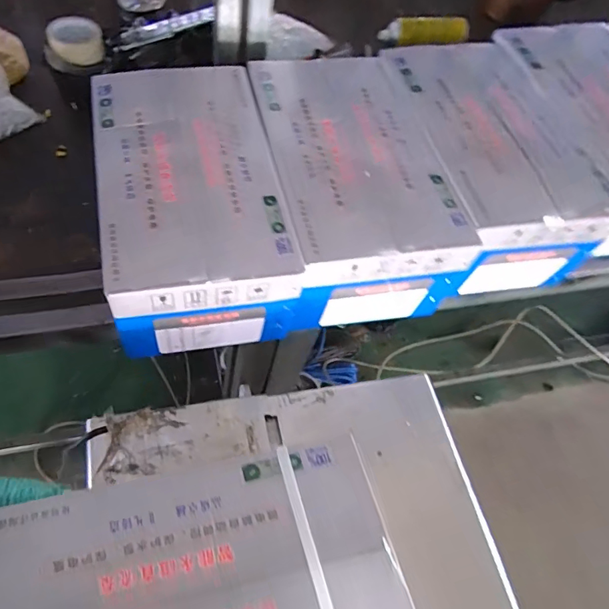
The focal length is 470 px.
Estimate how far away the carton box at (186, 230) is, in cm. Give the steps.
Edge pixels: (197, 67), (197, 350)
Real size ~ 41.1 cm
Size in pixels = 350 - 67 = 283 px
Depth = focal length * real size / size in pixels = 470 * 41.1 / 283 = 68.3 cm
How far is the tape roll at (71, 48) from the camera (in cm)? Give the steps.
Edge pixels: (45, 46), (105, 46)
Real size ~ 10.9 cm
Size in pixels = 105 - 45 = 60 px
Depth = focal length * real size / size in pixels = 470 * 10.9 / 60 = 85.4 cm
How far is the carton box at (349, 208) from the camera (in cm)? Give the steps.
Edge pixels: (345, 58), (393, 319)
Real size ~ 40.5 cm
Size in pixels = sqrt((393 - 345)**2 + (319 - 58)**2) = 265 px
Depth = focal length * real size / size in pixels = 470 * 40.5 / 265 = 71.8 cm
